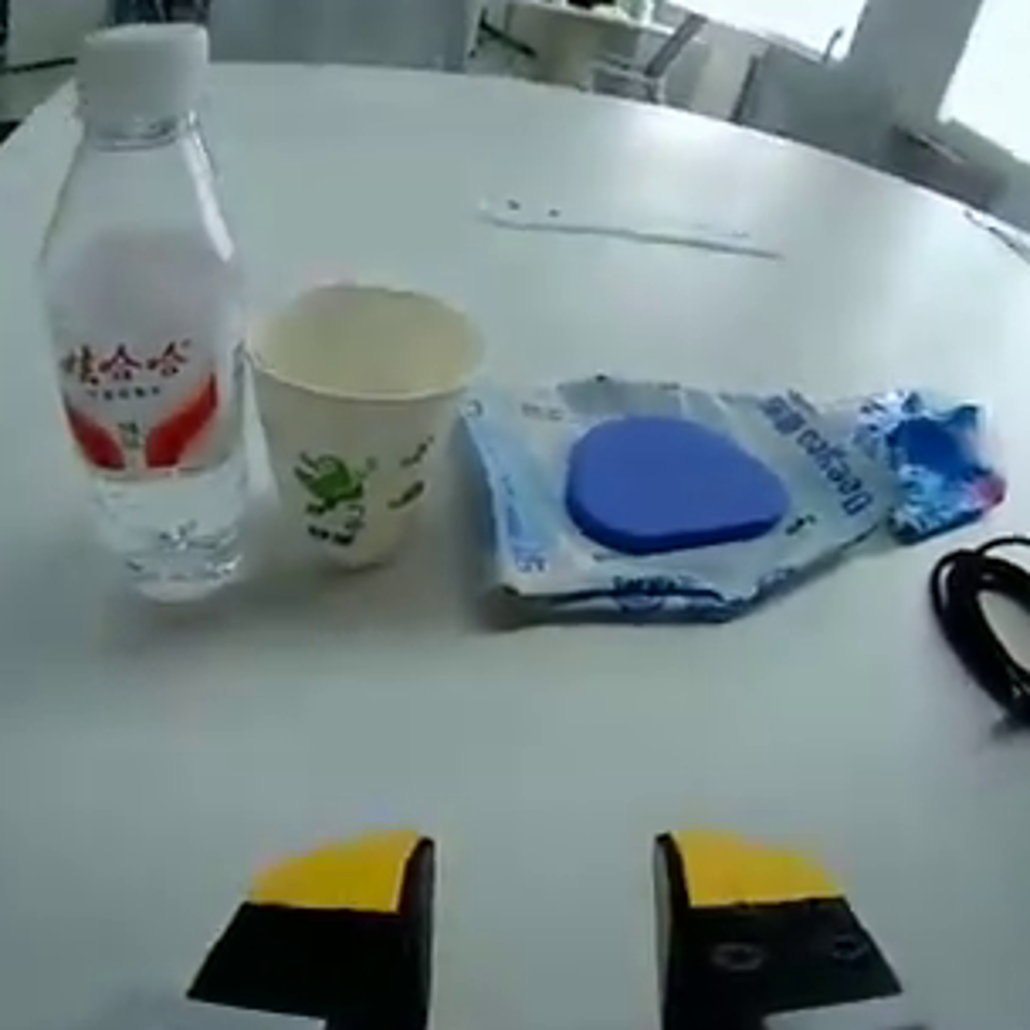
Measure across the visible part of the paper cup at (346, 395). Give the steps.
True size ~ 8.5 cm
Edge pixels: (295, 521), (390, 289)
Size in pixels = sqrt((390 - 295)**2 + (521 - 289)**2) = 251 px
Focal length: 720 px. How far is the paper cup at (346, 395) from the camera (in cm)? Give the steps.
Distance = focal length * true size / size in pixels = 720 * 8.5 / 251 = 24.4 cm
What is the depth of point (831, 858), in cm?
20.8
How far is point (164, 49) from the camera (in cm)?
11.2
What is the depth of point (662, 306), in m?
0.458
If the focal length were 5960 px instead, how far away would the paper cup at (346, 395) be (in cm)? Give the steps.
Distance = focal length * true size / size in pixels = 5960 * 8.5 / 251 = 201.8 cm
